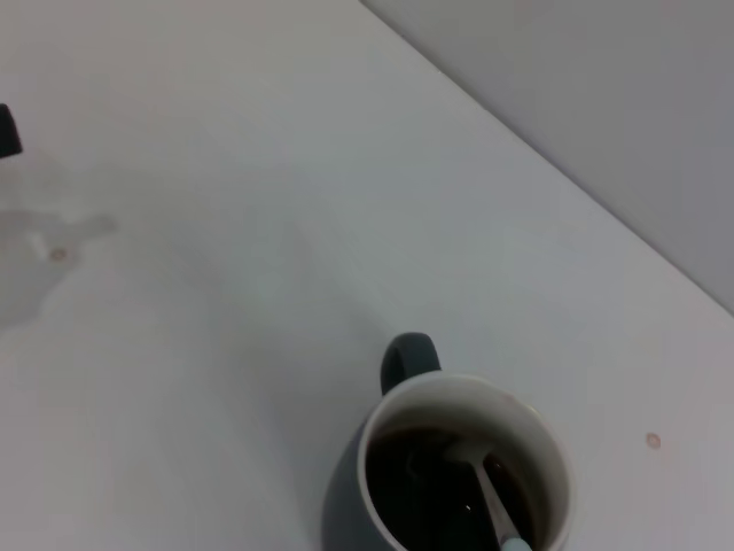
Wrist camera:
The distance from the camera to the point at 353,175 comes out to 455 millimetres.
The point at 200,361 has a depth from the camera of 352 millimetres.
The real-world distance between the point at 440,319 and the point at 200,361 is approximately 134 millimetres.
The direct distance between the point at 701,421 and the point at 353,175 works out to 251 millimetres.
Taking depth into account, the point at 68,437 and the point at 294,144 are 234 millimetres apart.
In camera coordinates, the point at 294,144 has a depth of 464 millimetres.
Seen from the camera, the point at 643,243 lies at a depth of 459 millimetres.
